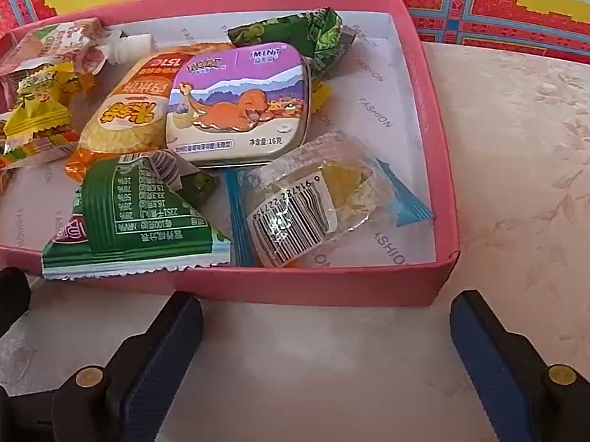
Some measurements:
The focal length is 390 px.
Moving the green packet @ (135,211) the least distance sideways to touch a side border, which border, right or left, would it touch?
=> Left
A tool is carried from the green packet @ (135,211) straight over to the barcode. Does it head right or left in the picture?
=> Right
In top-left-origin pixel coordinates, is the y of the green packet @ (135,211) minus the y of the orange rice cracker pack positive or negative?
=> Positive
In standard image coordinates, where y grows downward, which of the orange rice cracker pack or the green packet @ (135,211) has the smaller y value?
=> The orange rice cracker pack
